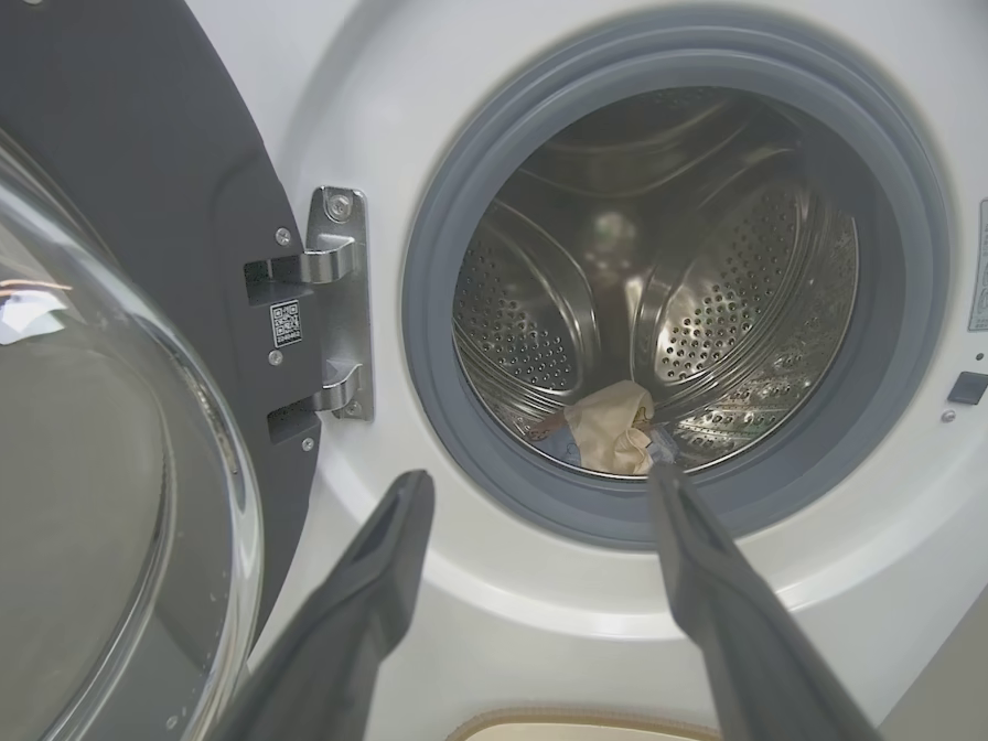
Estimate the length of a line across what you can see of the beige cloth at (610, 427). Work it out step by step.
True span ≈ 7.5 cm
Edges: (570, 427), (646, 427)
Apparent span = 646 − 570 = 76 px
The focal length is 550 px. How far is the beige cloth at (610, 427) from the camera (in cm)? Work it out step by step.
Depth = focal length × true span / apparent span = 550 × 7.5 / 76 = 54.3 cm
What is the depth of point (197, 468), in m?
0.19
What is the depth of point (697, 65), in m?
0.26
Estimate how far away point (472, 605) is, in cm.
39.7
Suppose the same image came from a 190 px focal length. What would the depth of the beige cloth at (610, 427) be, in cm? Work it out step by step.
Depth = focal length × true span / apparent span = 190 × 7.5 / 76 = 18.8 cm
